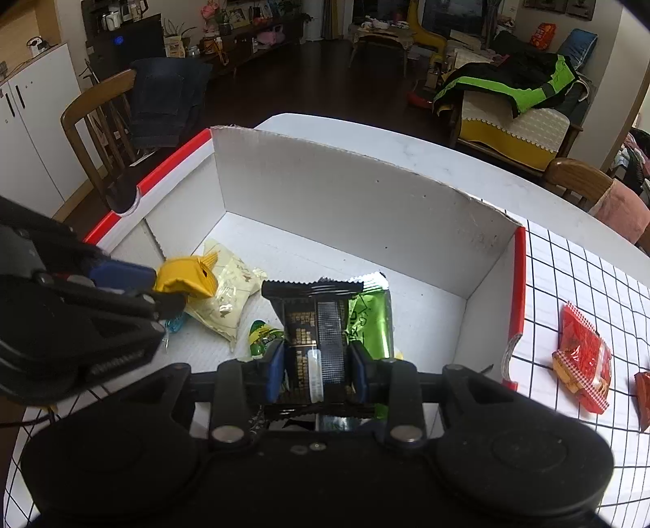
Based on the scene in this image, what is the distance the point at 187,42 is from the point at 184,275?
2853 millimetres

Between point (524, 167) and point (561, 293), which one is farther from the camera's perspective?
point (524, 167)

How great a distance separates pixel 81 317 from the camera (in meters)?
0.082

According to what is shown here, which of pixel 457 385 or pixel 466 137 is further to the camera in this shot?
pixel 466 137

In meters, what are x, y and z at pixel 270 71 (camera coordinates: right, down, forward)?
(-0.471, -2.048, 2.475)

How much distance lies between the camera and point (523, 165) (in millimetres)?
1489

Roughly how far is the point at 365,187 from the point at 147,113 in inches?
38.14

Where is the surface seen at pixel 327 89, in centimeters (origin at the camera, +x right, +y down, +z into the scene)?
(7.8, -156.7, 217.6)

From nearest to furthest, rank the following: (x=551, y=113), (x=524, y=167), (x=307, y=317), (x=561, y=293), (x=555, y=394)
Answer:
(x=307, y=317), (x=555, y=394), (x=561, y=293), (x=551, y=113), (x=524, y=167)

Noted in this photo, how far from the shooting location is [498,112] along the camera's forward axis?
130.1cm

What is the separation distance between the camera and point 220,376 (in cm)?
8.4

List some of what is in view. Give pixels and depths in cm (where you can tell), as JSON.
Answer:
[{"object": "wooden chair", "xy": [97, 122]}, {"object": "worktop", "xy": [407, 146], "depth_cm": 42.4}, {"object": "black-and-green jacket", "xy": [515, 85], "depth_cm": 113.1}, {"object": "pink cloth", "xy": [621, 210]}, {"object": "sofa", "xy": [515, 133], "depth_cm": 134.0}]

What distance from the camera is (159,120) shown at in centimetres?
83.4

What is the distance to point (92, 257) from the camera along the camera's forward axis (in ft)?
0.498

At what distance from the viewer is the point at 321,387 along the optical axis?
12.6cm

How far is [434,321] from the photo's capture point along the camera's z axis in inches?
10.12

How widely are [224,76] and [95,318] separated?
10.283ft

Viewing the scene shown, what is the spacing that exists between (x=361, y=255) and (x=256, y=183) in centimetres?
12.2
